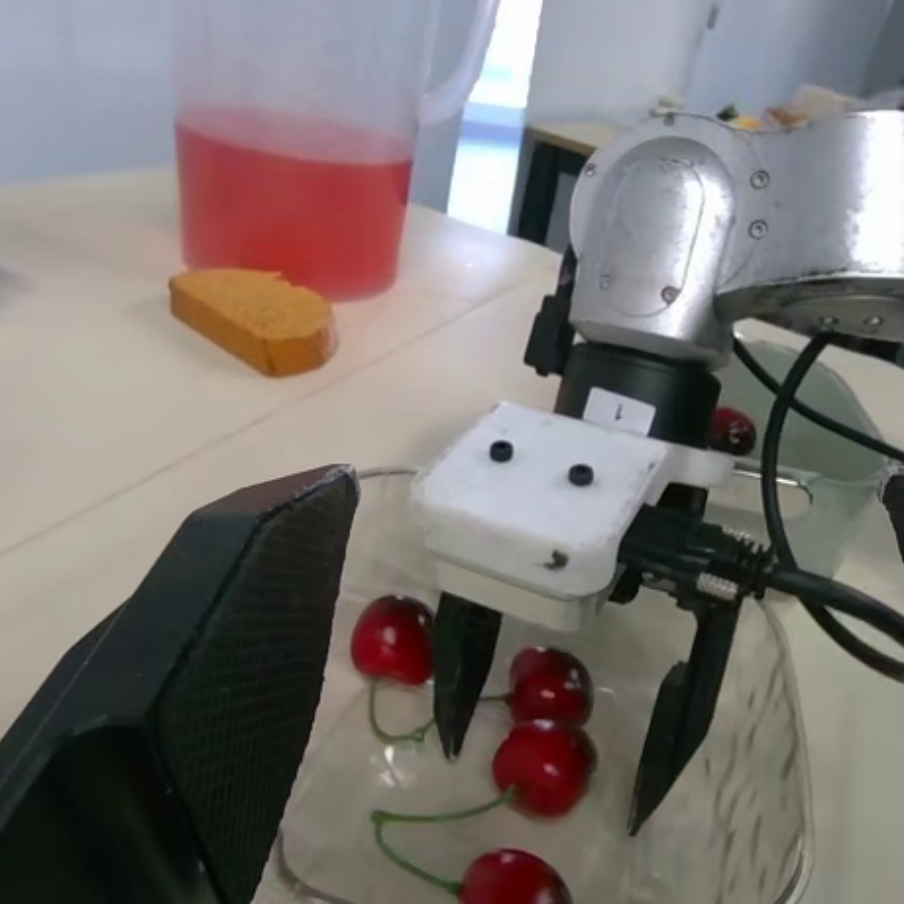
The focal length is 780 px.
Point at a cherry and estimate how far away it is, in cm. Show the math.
Position in the image: (543, 761)
Endpoints: (502, 745), (586, 787)
Size in the image = sqrt((586 - 502)**2 + (787 - 745)**2) = 94 px
Actual size ~ 3.0 cm
Distance = focal length * actual size / size in the image = 780 * 3.0 / 94 = 24.9 cm
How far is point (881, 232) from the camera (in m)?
0.194
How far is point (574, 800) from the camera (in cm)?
24.3
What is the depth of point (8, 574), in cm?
28.7
